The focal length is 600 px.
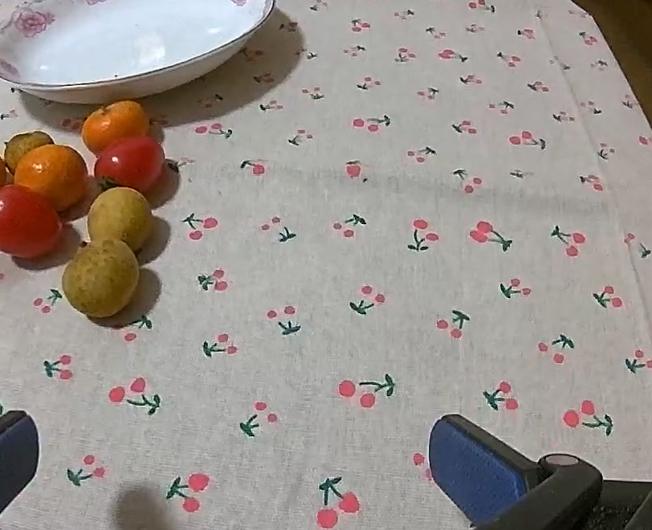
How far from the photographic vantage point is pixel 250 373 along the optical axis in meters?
0.206

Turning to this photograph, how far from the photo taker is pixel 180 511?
0.171 m

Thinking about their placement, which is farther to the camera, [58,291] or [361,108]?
[361,108]

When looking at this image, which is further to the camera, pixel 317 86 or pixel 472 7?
pixel 472 7

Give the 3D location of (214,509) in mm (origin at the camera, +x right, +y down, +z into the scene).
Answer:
(-33, 76, 172)

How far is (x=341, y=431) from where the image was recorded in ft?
0.629

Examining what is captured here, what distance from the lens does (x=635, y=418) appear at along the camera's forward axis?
0.629ft

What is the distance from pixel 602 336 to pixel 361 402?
10.0cm

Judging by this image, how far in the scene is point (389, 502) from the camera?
176 millimetres

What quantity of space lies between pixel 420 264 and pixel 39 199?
16.0 cm

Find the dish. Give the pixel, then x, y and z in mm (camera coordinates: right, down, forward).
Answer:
[131,32], at (-127, -159, 367)

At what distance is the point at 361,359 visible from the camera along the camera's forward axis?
0.691 ft

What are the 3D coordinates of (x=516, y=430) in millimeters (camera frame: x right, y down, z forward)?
(66, 55, 191)

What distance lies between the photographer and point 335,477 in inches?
7.12

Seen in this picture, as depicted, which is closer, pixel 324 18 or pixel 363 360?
pixel 363 360

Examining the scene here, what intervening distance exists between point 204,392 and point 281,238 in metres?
0.077

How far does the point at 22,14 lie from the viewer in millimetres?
346

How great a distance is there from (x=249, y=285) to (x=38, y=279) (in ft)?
0.298
